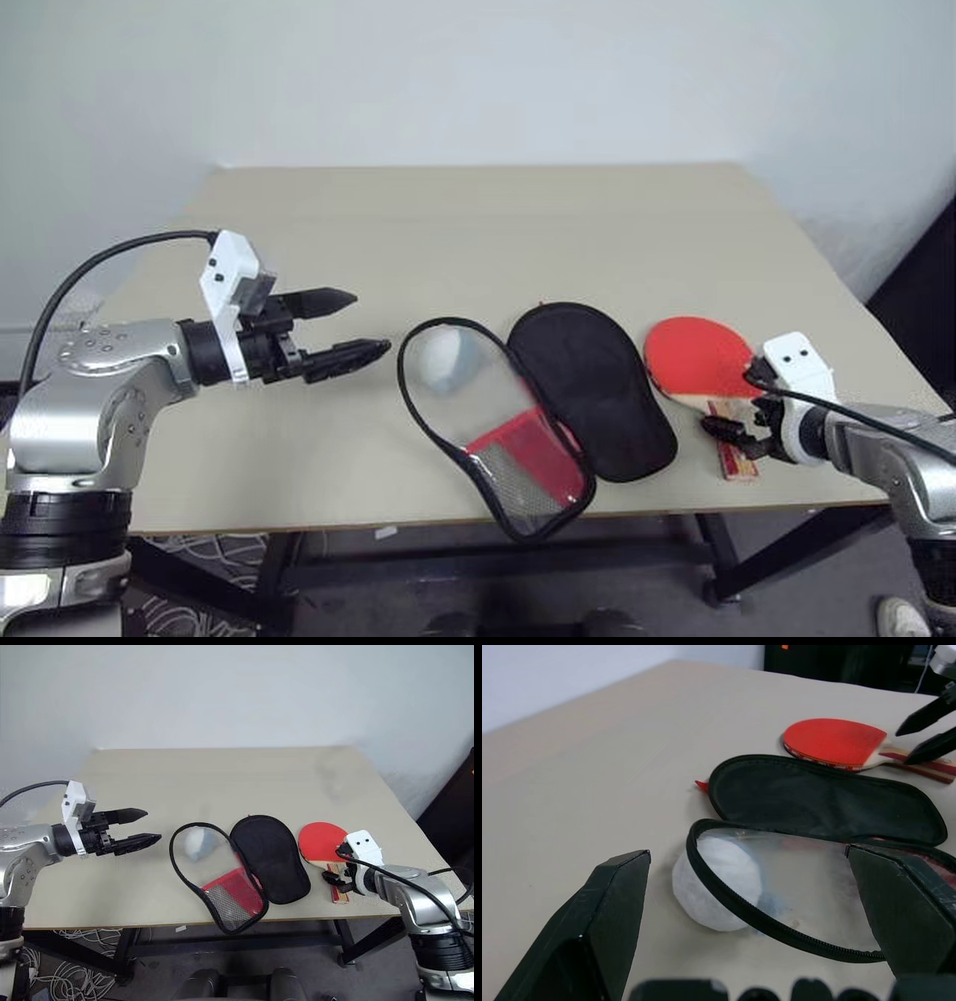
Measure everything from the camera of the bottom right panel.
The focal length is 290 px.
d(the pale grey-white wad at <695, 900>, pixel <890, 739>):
37.4cm
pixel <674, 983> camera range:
4.8cm
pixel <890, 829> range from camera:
27.4cm
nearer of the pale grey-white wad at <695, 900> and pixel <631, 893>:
Pixel <631, 893>
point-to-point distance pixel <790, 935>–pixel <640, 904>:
8.2cm
